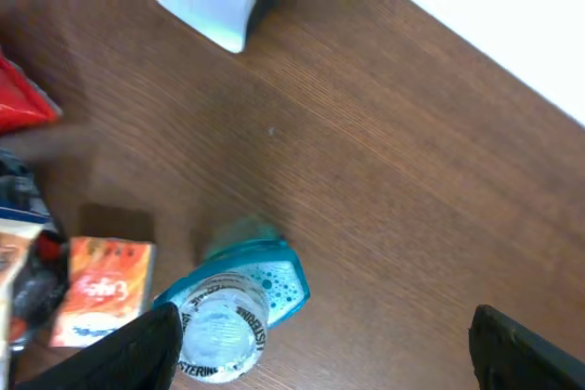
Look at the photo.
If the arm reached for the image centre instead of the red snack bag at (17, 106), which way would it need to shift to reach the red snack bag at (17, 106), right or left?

left

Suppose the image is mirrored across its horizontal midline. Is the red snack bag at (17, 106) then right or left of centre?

left

